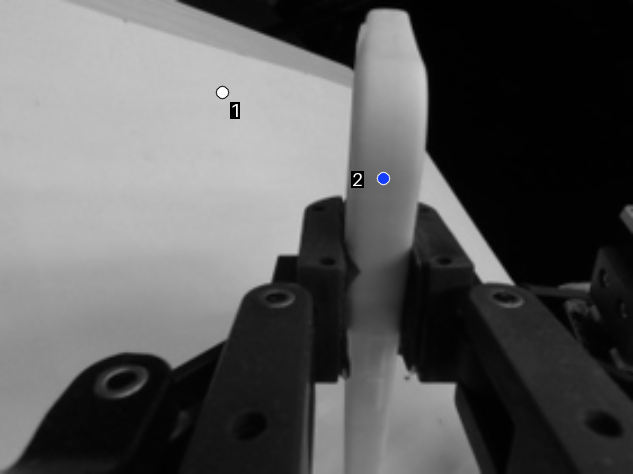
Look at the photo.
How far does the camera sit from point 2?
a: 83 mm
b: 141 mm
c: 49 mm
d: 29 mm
a
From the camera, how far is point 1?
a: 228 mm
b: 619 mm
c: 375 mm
c
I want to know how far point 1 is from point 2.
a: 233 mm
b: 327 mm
b
